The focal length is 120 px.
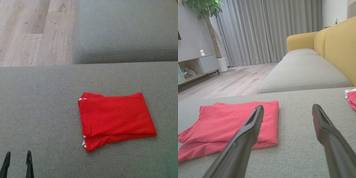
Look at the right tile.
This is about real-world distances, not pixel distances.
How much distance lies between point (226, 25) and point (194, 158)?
416.7 centimetres

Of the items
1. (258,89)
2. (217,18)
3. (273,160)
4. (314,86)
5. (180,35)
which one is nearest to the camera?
(273,160)

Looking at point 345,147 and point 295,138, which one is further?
point 295,138

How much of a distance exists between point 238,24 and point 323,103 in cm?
396.0

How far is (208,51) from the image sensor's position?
134.28 inches

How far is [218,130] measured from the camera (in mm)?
267

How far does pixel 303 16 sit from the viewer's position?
124.66 inches

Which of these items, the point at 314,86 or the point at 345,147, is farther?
the point at 314,86

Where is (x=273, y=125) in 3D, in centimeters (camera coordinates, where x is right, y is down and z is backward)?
(1.3, 7.7, -25.6)

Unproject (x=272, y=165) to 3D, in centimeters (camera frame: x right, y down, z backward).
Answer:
(0.9, 12.9, -19.8)

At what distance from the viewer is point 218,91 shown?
6.417 ft

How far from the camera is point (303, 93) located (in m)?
0.441

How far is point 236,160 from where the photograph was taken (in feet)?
0.205

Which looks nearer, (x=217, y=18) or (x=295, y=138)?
(x=295, y=138)

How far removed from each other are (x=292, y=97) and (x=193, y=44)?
3229mm

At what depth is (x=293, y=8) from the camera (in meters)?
3.184

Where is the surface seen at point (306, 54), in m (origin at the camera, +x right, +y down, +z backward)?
(0.548, -0.481, -1.673)

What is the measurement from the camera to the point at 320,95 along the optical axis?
0.399m

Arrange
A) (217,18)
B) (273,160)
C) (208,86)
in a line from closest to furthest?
1. (273,160)
2. (208,86)
3. (217,18)

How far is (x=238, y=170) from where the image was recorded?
0.061 metres

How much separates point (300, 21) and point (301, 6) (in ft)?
1.107

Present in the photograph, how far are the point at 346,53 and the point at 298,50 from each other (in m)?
1.698

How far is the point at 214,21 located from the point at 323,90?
4.148m
